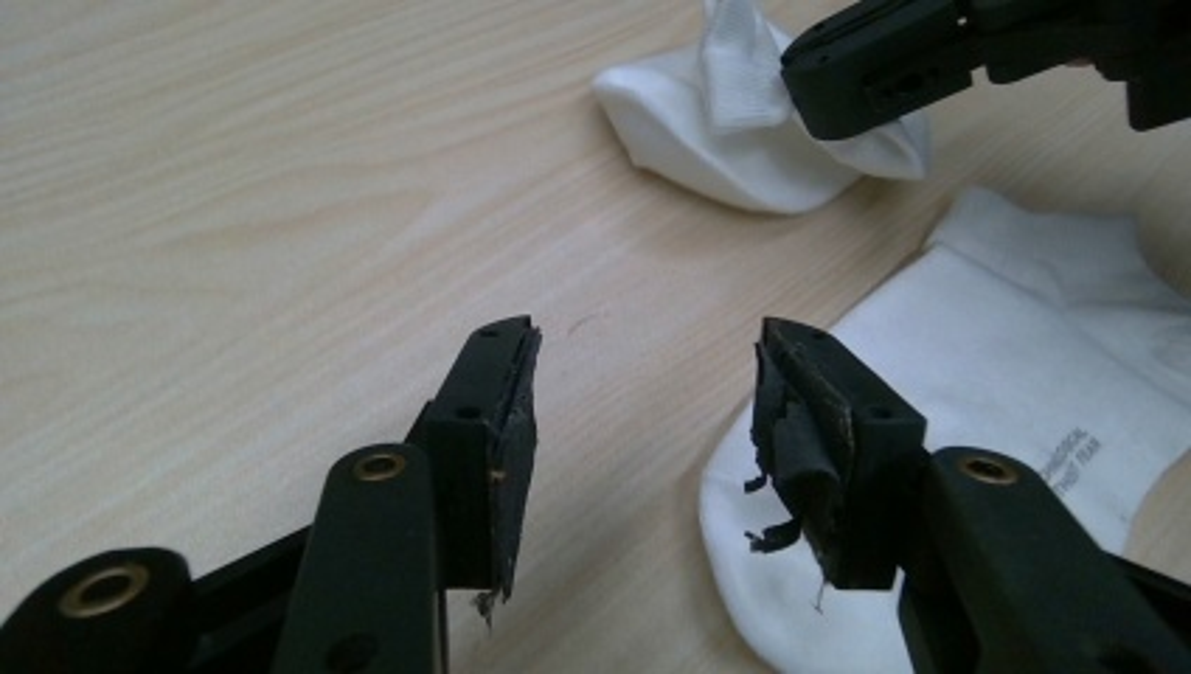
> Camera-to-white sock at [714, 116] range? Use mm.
170 millimeters
